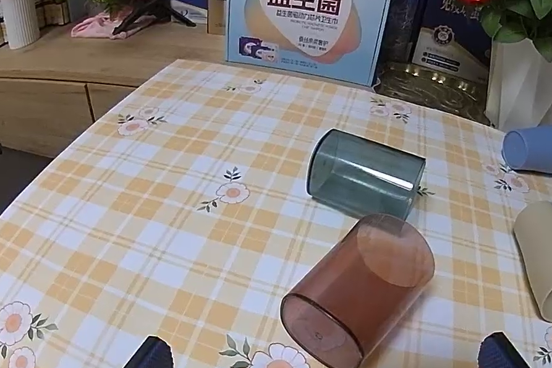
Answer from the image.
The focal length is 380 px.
### If someone viewed this photo upside down, would the brown translucent cup located at [355, 295] look lower than the teal translucent cup located at [358, 175] to them?
No

### Measuring in pixels up from the bottom edge of the photo, is the brown translucent cup located at [355, 295] at a lesser height than the teal translucent cup located at [358, 175]?
Yes

